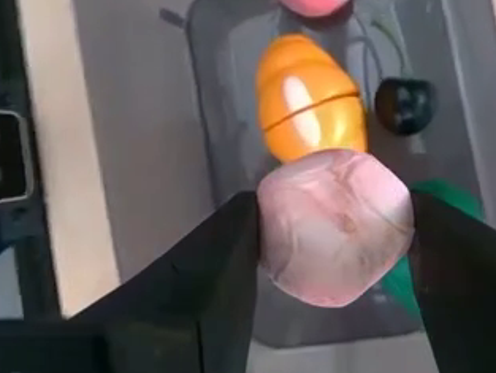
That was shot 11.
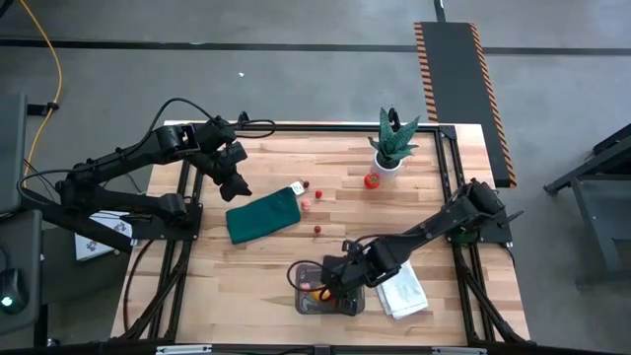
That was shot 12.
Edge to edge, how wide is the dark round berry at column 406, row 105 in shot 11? 0.024 m
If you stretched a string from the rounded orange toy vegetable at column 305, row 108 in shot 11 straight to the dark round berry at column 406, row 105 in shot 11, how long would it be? 0.041 m
